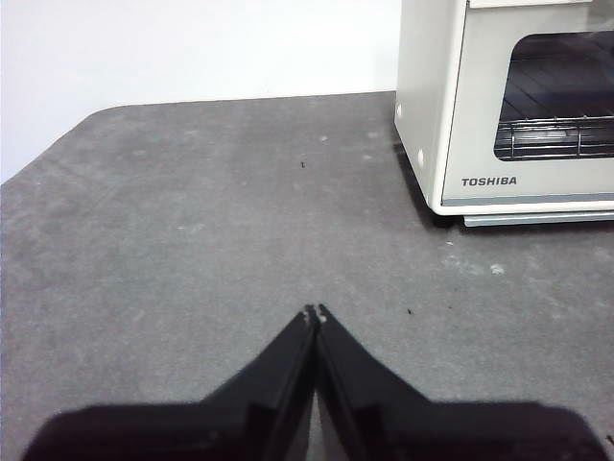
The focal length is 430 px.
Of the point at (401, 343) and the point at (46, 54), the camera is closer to the point at (401, 343).
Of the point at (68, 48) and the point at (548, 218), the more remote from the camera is the point at (68, 48).
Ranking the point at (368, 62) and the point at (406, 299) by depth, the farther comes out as the point at (368, 62).
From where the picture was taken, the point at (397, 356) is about 10.5in away.
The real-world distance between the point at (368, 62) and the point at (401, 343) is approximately 21.9in.
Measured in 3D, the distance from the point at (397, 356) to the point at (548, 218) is 7.2in.
